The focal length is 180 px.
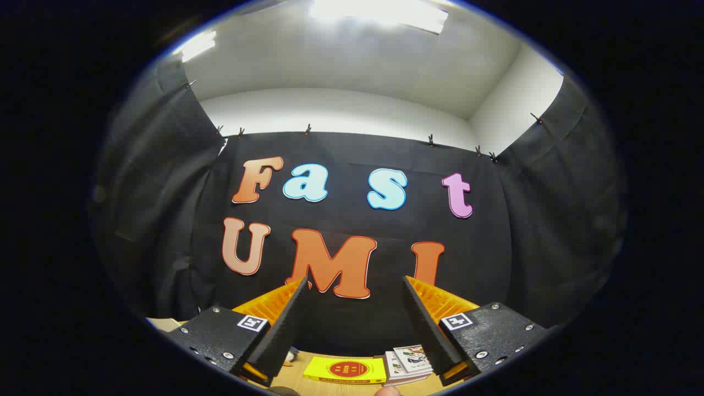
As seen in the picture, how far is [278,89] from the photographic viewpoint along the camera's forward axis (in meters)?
2.038

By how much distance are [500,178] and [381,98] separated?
2.080 metres

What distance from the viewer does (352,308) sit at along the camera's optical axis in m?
0.619

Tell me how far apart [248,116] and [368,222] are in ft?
7.515

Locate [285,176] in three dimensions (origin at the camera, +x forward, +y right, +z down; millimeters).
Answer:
(912, -386, -177)

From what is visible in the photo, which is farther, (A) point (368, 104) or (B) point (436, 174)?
(A) point (368, 104)

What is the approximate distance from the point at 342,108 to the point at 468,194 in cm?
190.9

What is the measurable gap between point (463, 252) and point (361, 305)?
52.9 centimetres

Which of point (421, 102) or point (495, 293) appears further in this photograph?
point (421, 102)

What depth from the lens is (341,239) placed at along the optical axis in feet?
2.433

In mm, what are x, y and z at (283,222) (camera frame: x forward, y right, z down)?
(788, -342, 91)

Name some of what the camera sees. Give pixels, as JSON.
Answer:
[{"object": "wooden table", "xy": [291, 380]}, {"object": "flat yellow box", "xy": [345, 369]}]

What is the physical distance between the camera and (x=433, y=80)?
1727 mm

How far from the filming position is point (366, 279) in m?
0.667

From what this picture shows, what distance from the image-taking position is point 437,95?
198.0cm

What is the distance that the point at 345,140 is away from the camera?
101.5 cm

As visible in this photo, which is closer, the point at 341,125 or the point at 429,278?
the point at 429,278

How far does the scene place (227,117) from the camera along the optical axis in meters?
1.762
